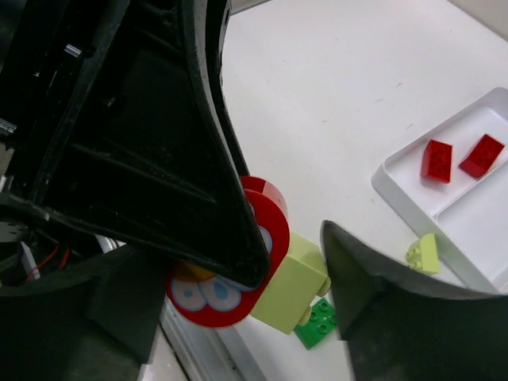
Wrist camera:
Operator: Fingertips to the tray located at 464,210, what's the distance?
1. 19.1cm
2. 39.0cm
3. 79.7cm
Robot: 2
